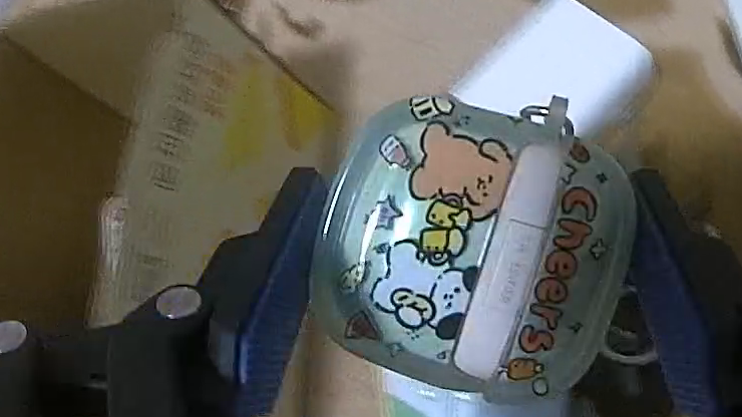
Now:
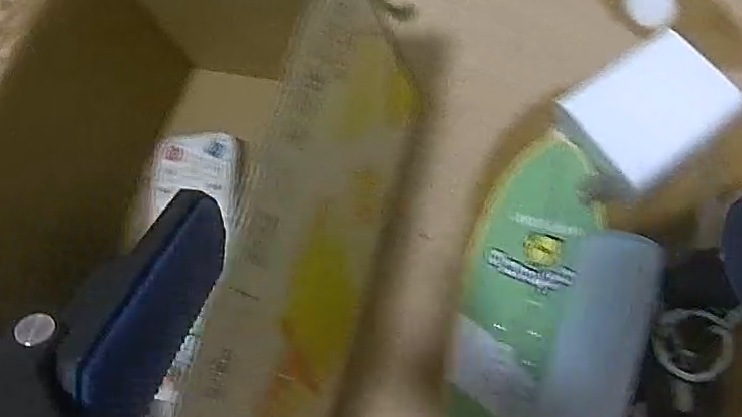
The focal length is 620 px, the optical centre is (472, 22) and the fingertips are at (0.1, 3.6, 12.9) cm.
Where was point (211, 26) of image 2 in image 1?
[124, 83]
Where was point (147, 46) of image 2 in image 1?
[77, 114]
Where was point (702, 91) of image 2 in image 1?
[600, 52]
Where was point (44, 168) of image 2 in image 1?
[5, 249]
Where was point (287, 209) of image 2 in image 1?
[174, 249]
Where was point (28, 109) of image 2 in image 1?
out of view
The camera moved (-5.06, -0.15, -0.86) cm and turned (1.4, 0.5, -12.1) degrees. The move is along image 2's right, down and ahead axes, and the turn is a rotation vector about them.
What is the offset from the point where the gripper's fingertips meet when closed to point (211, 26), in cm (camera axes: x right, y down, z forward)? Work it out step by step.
In image 1: (124, 83)
Lens distortion: too large to triangulate
Depth by eye ≈ 27.7 cm
Right of the camera ≈ -12.5 cm
Down from the camera ≈ 0.2 cm
Offset = (right, down, depth) − fingertips = (-12.5, 0.2, 27.7) − (0.1, 3.6, 12.9) = (-12.6, -3.4, 14.8) cm
Would closing now pinch that exact spot? no
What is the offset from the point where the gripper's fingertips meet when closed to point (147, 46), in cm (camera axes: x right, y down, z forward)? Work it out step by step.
In image 1: (77, 114)
Lens distortion: too large to triangulate
Depth by eye ≈ 28.1 cm
Right of the camera ≈ -16.3 cm
Down from the camera ≈ 1.2 cm
Offset = (right, down, depth) − fingertips = (-16.3, 1.2, 28.1) − (0.1, 3.6, 12.9) = (-16.4, -2.4, 15.2) cm
Would closing now pinch that exact spot? no
